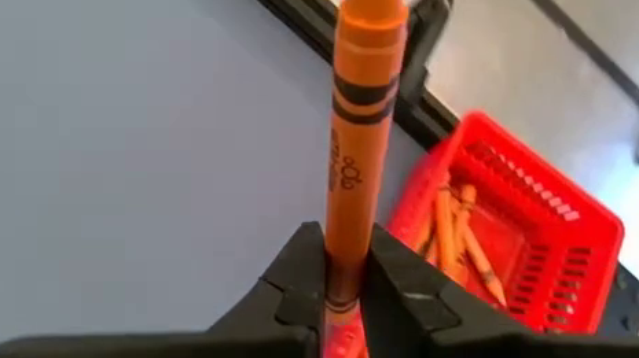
further back: the orange crayon at 359,109 or the red tray at 507,239: the red tray
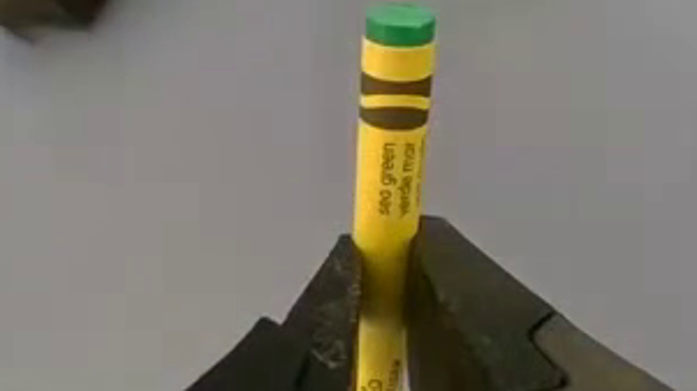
further back: the spot at pixel 21,315 or the spot at pixel 290,3: the spot at pixel 290,3
